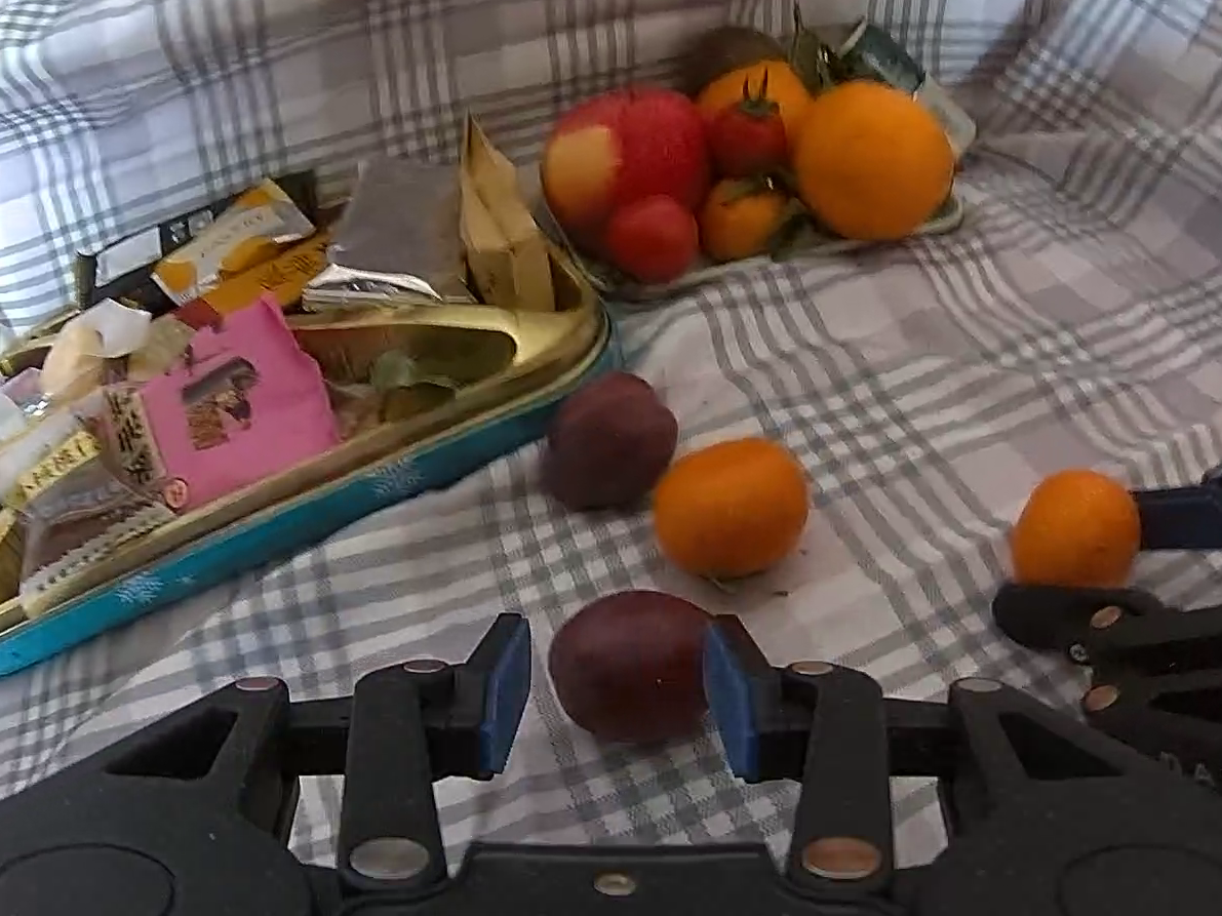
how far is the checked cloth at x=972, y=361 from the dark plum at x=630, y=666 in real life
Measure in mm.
176 mm
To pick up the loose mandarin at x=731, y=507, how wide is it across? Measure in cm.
4.3 cm
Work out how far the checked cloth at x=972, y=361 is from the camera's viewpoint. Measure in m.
0.259 m
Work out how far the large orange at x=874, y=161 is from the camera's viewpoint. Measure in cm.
27.3 cm
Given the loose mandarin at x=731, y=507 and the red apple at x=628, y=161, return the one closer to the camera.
the loose mandarin
